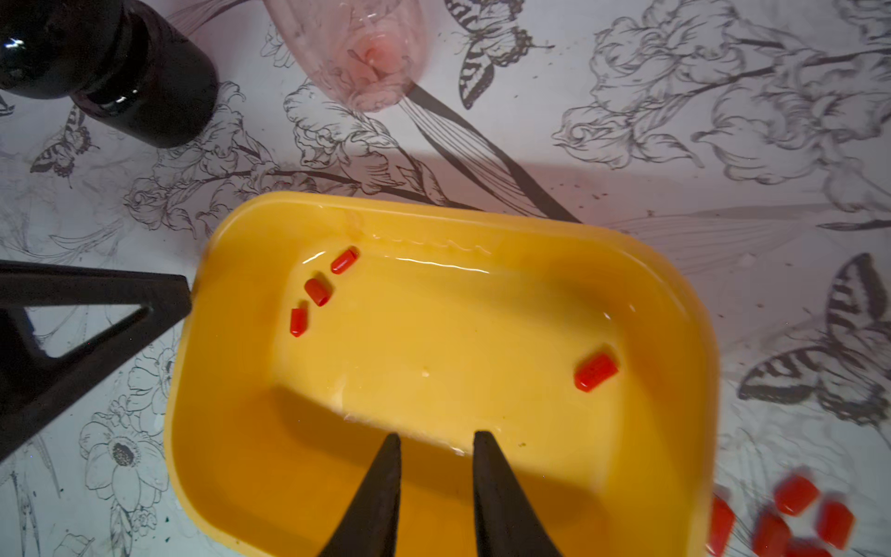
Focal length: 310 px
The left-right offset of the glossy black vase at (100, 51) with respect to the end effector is 21.8 centimeters to the left.
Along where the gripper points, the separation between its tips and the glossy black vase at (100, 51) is 17.3 centimeters.
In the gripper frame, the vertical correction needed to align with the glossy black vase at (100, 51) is 11.7 centimeters up.
